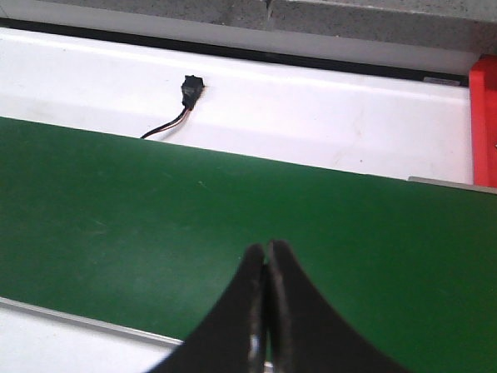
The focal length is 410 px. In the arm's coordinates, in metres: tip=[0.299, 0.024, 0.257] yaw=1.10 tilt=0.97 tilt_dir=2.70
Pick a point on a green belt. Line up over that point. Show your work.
Green belt: at (126, 207)
Spot straight below the gripper: (286, 371)
Error right in the image ≈ -0.121 m
Error up in the image ≈ 0.116 m
Image right, in the arm's axes = (cos(yaw), sin(yaw)) = (cos(1.10), sin(1.10)) = (0.454, 0.891)
Image up, in the arm's axes = (-sin(yaw), cos(yaw)) = (-0.891, 0.454)
Move = error right × image right + error up × image up = -0.121 × (0.454, 0.891) + 0.116 × (-0.891, 0.454) = (-0.158, -0.055) m
New position = tip + move = (0.299, 0.024) + (-0.158, -0.055) = (0.141, -0.031) m
Length of the move = √((-0.158)² + (-0.055)²) = 0.167 m
Lined up already (within 0.02 m)? 0.167 ≥ 0.02, so no
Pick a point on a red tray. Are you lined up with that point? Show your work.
Red tray: at (495, 115)
Spot straight below the gripper: (286, 371)
Error right in the image ≈ 0.224 m
Error up in the image ≈ 0.242 m
Image right, in the arm's axes = (cos(yaw), sin(yaw)) = (cos(1.10), sin(1.10)) = (0.454, 0.891)
Image up, in the arm's axes = (-sin(yaw), cos(yaw)) = (-0.891, 0.454)
Move = error right × image right + error up × image up = 0.224 × (0.454, 0.891) + 0.242 × (-0.891, 0.454) = (-0.114, 0.309) m
New position = tip + move = (0.299, 0.024) + (-0.114, 0.309) = (0.185, 0.333) m
Length of the move = √((-0.114)² + 0.309²) = 0.329 m
Lined up (within 0.02 m)? 0.329 ≥ 0.02, so no
